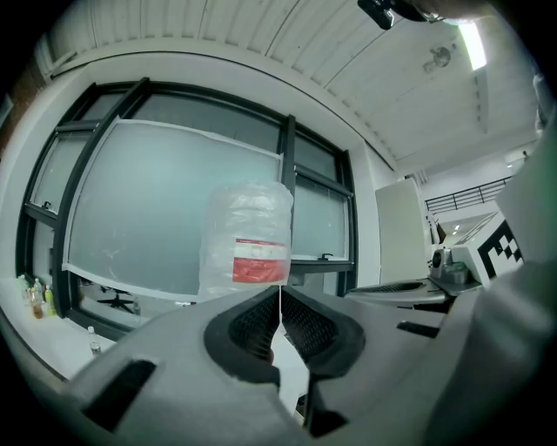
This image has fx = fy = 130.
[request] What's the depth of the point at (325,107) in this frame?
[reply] 108.0 centimeters
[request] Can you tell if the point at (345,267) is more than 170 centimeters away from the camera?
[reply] no
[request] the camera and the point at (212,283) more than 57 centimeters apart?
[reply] no
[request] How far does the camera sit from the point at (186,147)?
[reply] 76.3 centimeters
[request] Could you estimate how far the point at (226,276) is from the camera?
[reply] 25.6 centimeters
